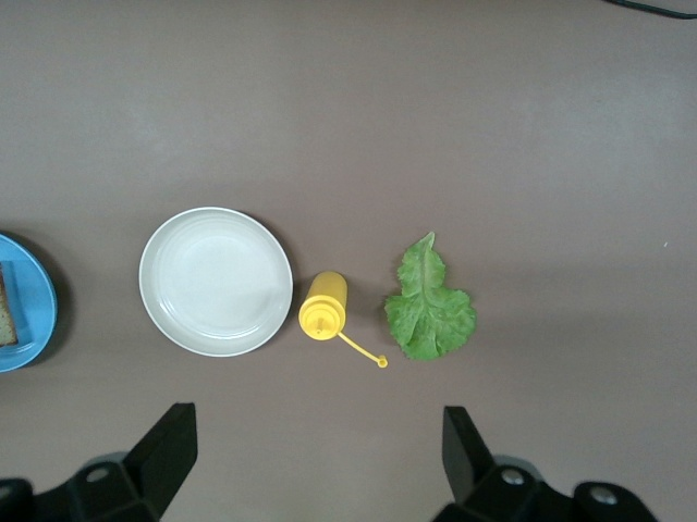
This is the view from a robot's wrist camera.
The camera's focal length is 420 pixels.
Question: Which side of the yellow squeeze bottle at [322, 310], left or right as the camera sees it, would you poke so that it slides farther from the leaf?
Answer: right

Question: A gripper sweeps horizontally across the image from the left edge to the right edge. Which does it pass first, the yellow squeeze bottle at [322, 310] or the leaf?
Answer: the yellow squeeze bottle

